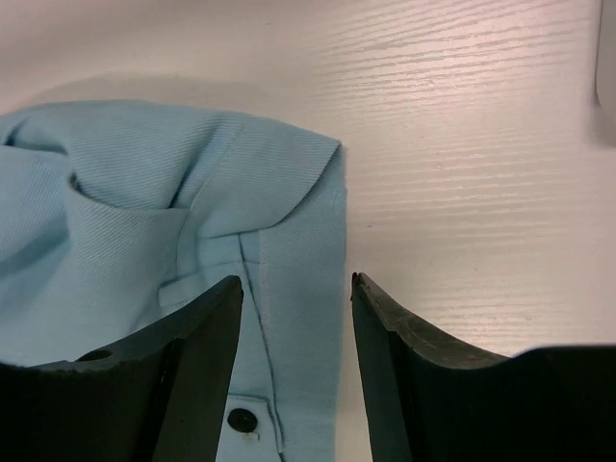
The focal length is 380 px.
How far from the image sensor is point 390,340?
0.272 feet

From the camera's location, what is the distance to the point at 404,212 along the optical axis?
0.626 feet

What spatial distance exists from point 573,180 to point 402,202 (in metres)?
0.075

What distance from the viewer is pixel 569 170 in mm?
168

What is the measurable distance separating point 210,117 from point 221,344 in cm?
10.4

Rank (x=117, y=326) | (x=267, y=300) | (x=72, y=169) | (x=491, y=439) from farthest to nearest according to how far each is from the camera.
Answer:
(x=267, y=300), (x=117, y=326), (x=72, y=169), (x=491, y=439)

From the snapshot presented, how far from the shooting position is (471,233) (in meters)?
0.185

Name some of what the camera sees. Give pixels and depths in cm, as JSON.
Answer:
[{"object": "dark button", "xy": [242, 420], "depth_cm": 22.5}]

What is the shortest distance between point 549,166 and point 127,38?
0.750ft

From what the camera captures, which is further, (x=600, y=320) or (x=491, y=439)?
(x=600, y=320)

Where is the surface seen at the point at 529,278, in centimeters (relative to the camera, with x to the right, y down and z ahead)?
(10.6, 2.2, 18.2)

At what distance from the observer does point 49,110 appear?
17.4cm

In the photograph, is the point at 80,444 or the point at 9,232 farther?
the point at 9,232

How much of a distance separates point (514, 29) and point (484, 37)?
1.2 centimetres

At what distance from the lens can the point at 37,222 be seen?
0.610 ft

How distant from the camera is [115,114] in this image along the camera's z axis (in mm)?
168

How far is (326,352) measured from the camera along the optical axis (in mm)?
217

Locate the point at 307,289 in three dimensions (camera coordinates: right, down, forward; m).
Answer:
(-0.001, 0.031, 0.212)
